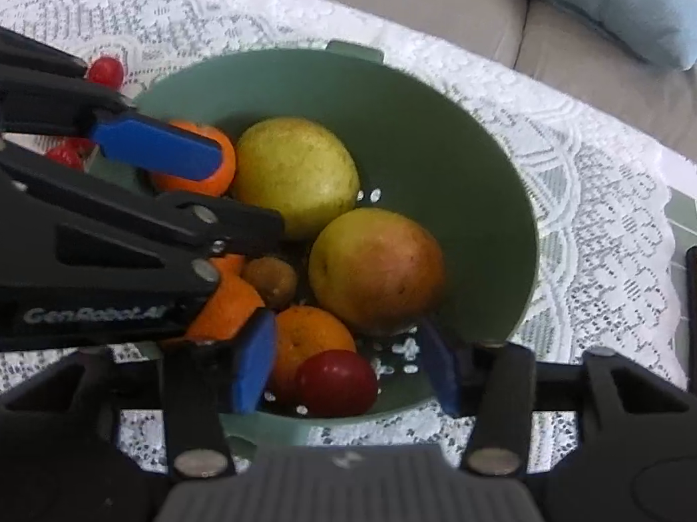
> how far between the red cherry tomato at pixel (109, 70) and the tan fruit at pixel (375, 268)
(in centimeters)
approx. 24.1 cm
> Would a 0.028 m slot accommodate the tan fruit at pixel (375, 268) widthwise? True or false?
false
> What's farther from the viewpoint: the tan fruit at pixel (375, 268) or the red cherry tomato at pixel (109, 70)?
the red cherry tomato
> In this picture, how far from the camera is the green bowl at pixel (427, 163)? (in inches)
approx. 10.6 in
